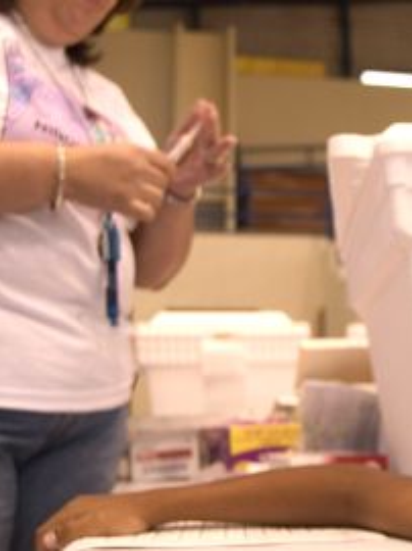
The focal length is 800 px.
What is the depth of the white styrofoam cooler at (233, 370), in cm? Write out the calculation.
Opposite edges: (135, 333), (310, 333)
Physical size ≈ 37.8 cm
Size in pixels = 310 − 135 = 175 px
Depth = focal length × physical size / size in pixels = 800 × 37.8 / 175 = 172.8 cm
